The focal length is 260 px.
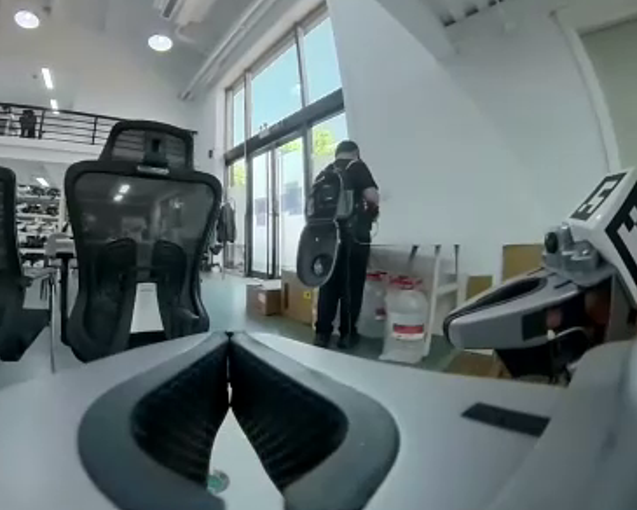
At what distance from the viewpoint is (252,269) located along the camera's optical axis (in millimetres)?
4853

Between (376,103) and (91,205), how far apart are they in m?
2.85

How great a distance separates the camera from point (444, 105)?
7.208 ft

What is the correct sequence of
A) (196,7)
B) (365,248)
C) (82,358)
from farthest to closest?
(196,7) → (365,248) → (82,358)

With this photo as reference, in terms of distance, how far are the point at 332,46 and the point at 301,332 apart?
12.253 ft

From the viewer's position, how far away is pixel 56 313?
777 millimetres

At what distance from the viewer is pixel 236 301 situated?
10.704 feet

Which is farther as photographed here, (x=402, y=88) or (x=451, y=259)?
(x=402, y=88)

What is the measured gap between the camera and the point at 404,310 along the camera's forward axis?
1829 millimetres

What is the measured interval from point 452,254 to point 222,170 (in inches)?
185.44

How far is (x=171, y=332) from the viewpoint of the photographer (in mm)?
757

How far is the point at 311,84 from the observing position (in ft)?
11.61

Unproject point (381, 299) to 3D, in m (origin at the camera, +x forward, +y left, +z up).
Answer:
(2.163, -0.489, -0.345)

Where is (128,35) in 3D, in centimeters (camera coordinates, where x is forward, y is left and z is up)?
(336.9, 375.6, 472.6)

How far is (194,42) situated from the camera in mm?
3977

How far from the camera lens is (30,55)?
2.09m

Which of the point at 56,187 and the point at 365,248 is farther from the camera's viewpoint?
the point at 56,187

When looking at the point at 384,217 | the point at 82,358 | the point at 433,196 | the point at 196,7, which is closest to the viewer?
the point at 82,358

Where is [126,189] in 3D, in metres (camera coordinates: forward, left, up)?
(0.612, 0.554, 0.181)

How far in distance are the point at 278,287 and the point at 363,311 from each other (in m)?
0.95

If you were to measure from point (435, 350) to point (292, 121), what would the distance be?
11.510ft

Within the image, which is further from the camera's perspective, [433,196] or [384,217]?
[384,217]

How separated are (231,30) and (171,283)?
16.597ft
